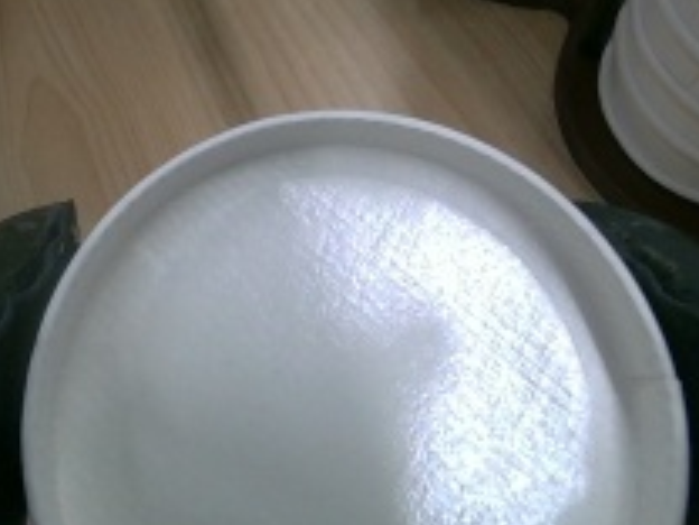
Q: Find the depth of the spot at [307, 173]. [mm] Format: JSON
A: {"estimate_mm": 81}
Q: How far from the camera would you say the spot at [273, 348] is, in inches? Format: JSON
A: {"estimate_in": 3.1}
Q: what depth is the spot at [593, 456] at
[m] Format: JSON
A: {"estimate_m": 0.078}
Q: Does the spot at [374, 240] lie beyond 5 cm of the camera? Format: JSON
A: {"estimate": true}
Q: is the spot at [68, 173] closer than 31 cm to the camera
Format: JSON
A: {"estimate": true}
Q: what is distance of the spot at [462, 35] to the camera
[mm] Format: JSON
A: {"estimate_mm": 236}
